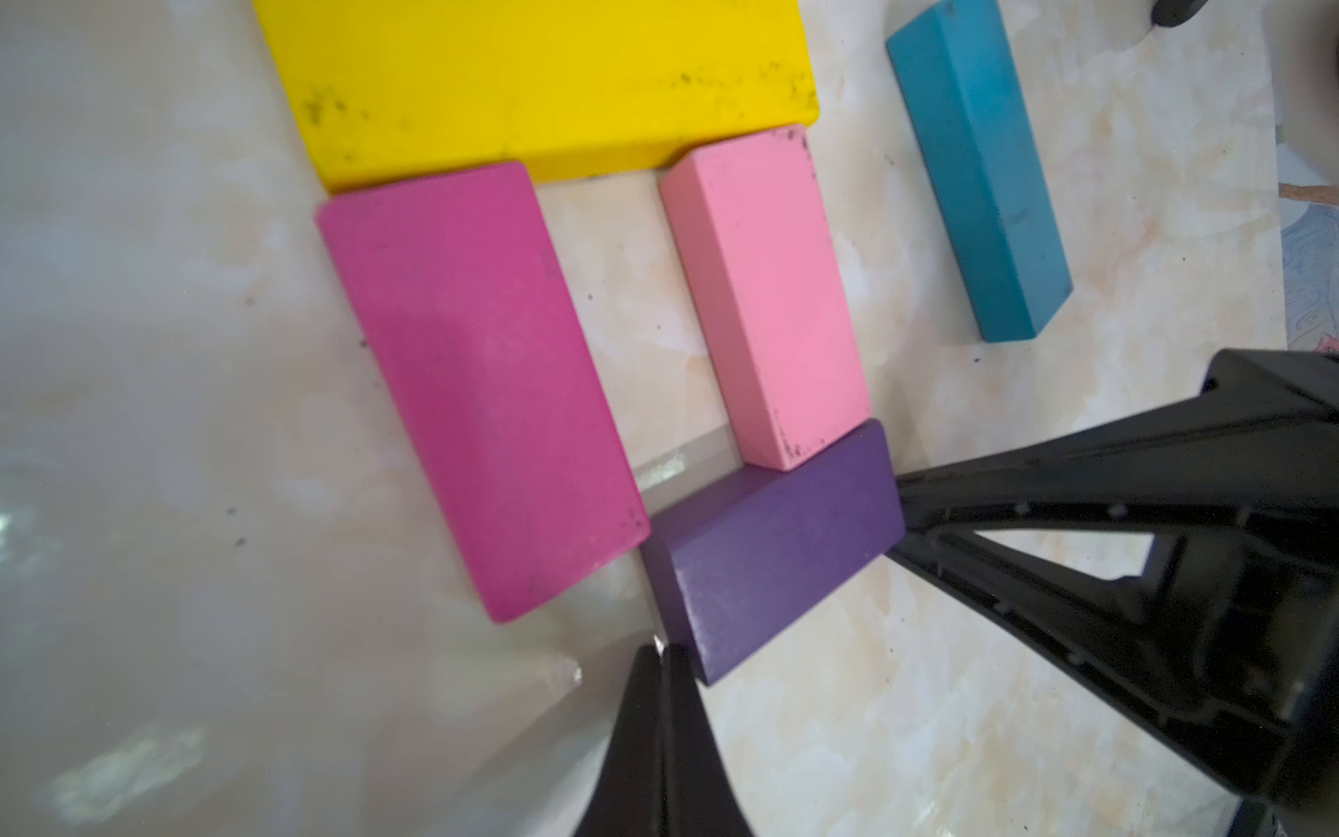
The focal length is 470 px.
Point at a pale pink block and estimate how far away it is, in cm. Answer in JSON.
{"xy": [768, 304], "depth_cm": 9.0}
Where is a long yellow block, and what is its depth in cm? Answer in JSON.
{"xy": [535, 79], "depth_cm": 6.8}
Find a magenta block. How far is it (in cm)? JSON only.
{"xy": [478, 384], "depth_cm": 6.6}
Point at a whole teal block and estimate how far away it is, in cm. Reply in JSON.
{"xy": [978, 166], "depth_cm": 12.4}
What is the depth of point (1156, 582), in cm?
9.6
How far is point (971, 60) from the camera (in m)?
0.119
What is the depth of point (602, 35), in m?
0.072
